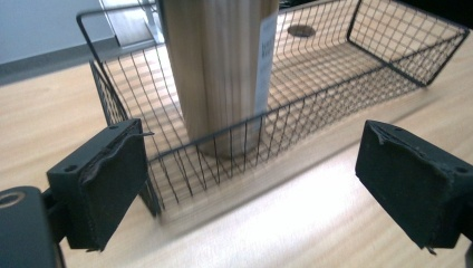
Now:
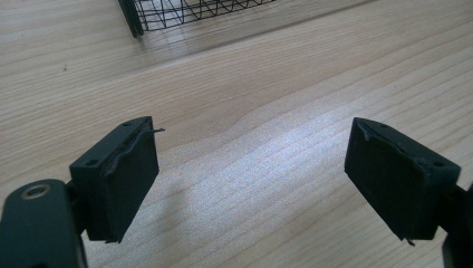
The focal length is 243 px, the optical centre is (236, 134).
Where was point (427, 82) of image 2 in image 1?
[402, 237]
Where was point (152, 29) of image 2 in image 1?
[168, 202]
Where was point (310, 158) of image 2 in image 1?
out of view
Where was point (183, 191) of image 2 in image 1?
out of view
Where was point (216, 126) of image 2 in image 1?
out of view
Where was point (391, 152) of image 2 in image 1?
on the gripper
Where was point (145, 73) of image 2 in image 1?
[163, 249]
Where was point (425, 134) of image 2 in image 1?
out of view
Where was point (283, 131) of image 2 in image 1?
out of view
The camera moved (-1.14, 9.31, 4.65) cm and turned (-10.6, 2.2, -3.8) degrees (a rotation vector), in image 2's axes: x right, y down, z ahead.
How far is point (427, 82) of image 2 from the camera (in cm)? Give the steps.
In image 1: (402, 237)
Lens distortion: small
Corrected for the turn = (402, 237) rotated by (10.6, -2.2, 3.8) degrees = (374, 195)
Disparity in y = 195 − 82 = 113 px
Pixels from centre = 195 − 134 = 61 px
Depth = (focal length × move down − pixels from centre × move ahead) ÷ disparity = (243 × 9.31 − 61 × 4.65) ÷ 113 = (2262.33 − 283.65) ÷ 113 = 1978.68 ÷ 113 = 17.5 cm
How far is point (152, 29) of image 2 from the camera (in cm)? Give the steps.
In image 1: (168, 202)
Lens distortion: small
Corrected for the turn = (168, 202) rotated by (10.6, -2.2, 3.8) degrees = (157, 151)
Disparity in y = 151 − 29 = 122 px
Pixels from centre = 151 − 134 = 17 px
Depth = (focal length × move down − pixels from centre × move ahead) ÷ disparity = (243 × 9.31 − 17 × 4.65) ÷ 122 = (2262.33 − 79.05) ÷ 122 = 2183.28 ÷ 122 = 17.9 cm
